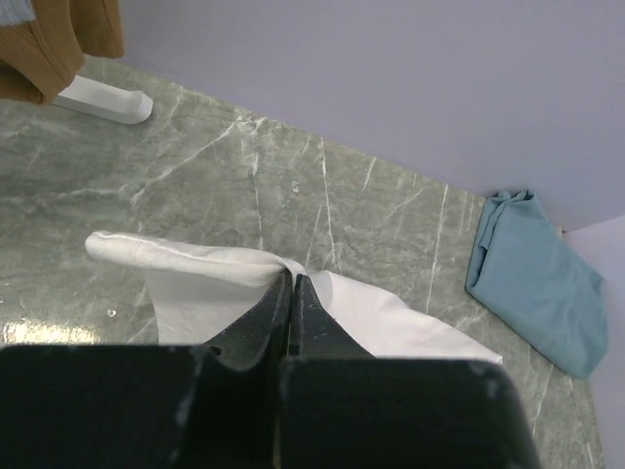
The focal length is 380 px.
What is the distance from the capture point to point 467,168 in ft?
1.971

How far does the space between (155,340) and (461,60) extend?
1.392 feet

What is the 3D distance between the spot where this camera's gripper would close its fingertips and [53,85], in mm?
246

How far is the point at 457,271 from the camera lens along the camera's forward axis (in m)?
0.589

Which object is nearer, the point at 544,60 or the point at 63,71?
the point at 63,71

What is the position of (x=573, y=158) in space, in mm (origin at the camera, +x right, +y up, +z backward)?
(390, 116, -561)

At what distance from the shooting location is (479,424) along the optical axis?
30 millimetres

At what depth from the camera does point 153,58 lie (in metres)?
0.421

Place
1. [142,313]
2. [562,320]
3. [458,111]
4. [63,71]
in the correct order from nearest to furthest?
[63,71] < [142,313] < [458,111] < [562,320]

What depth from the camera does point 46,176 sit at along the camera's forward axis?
0.358m

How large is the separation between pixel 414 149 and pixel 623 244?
0.475 m

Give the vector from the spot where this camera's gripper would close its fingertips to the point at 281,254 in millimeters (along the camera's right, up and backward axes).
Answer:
(-29, -3, -304)

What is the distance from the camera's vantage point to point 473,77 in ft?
1.402

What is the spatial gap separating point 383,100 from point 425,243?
22.3cm

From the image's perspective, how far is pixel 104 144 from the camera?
391 mm

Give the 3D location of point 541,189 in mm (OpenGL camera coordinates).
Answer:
(394, 82, -648)

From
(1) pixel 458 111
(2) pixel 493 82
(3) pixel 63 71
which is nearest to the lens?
(3) pixel 63 71

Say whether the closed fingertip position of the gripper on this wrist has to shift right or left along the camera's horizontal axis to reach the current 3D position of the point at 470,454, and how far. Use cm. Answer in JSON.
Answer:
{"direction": "right", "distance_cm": 1.8}

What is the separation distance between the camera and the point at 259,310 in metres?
0.104

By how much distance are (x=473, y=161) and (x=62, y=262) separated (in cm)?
54.9

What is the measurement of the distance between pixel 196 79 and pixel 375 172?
0.273 meters

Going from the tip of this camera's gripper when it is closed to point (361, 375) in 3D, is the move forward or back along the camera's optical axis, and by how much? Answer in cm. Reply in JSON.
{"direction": "back", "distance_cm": 11.7}

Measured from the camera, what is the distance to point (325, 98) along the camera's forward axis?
1.541 ft

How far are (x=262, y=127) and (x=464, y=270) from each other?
37.4 cm

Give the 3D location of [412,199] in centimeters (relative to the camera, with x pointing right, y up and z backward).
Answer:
(15.6, 5.7, -58.6)

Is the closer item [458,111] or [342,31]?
[342,31]

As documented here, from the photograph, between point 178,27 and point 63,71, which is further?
point 178,27
